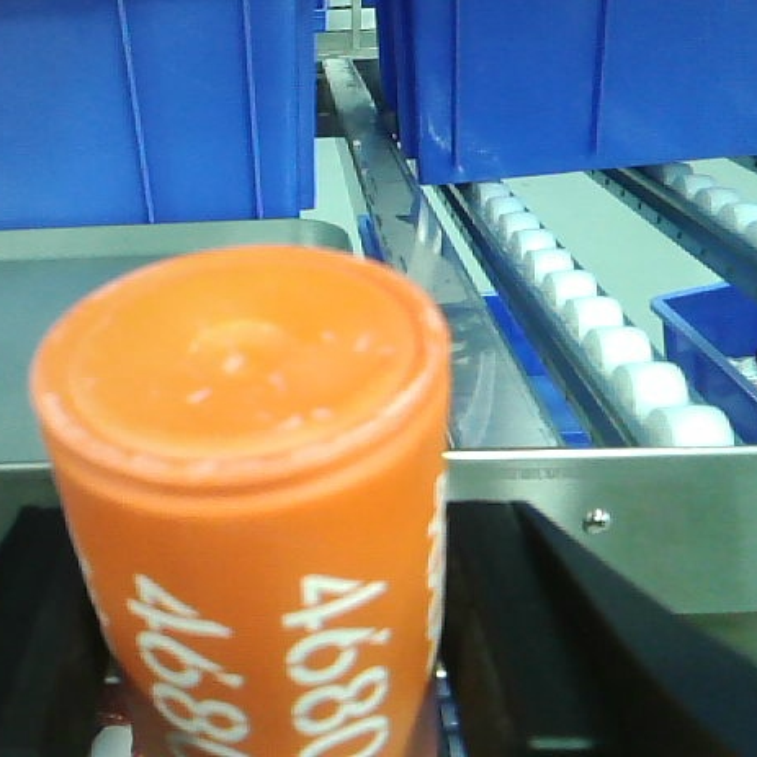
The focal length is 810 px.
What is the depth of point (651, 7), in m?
0.544
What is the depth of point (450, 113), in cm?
58.5
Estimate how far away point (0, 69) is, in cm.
45.4
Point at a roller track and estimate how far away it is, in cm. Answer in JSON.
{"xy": [592, 316], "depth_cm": 39.9}
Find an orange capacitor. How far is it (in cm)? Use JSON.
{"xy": [249, 463], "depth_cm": 7.0}
